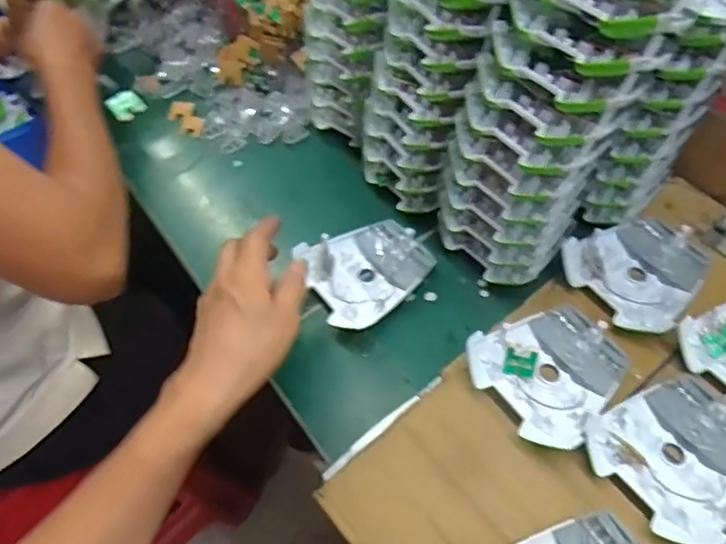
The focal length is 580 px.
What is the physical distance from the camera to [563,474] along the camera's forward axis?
40.2cm

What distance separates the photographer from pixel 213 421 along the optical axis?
375 millimetres

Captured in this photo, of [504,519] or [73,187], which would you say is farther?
[73,187]

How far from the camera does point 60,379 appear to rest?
1.876ft

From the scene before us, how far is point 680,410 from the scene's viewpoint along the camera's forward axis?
0.42 metres

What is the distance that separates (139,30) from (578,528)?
73.2cm

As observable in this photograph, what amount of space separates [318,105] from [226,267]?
0.25 metres

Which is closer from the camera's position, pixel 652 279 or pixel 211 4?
pixel 652 279

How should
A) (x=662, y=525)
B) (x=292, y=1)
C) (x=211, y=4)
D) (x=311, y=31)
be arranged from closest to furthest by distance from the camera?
(x=662, y=525), (x=311, y=31), (x=292, y=1), (x=211, y=4)

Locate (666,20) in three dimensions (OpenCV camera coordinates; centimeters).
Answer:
(16.9, -14.0, 32.1)

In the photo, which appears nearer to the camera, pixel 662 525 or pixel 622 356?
pixel 662 525

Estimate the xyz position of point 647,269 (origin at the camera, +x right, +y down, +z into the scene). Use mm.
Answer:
(241, -2, 488)

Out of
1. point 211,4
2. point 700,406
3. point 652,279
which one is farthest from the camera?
point 211,4

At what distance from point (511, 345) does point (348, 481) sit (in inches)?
6.38

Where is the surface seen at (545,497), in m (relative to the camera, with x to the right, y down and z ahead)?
(0.126, 0.155, 0.398)

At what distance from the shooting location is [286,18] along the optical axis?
628 mm

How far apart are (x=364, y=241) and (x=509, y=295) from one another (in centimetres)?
13.8

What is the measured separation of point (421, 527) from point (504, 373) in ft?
0.42

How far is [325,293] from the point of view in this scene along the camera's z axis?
50.1 cm

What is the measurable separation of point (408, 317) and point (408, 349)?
0.03 meters

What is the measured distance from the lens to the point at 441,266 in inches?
20.51

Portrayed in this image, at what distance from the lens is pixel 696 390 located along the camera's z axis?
0.42 metres

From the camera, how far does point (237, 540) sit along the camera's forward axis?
1.06 m
